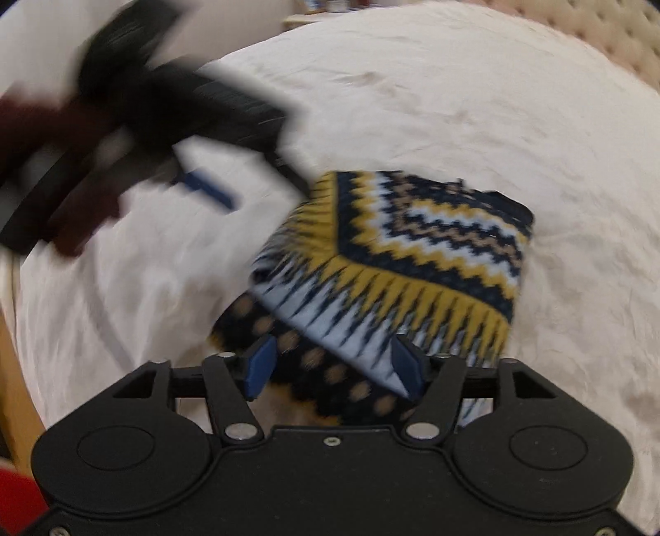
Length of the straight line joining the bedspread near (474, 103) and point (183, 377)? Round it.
54cm.
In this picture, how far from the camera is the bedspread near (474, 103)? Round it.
42cm.
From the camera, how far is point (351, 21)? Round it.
72cm.
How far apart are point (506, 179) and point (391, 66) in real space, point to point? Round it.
35cm.
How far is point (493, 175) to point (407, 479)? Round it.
38cm.
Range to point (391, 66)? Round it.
50cm.
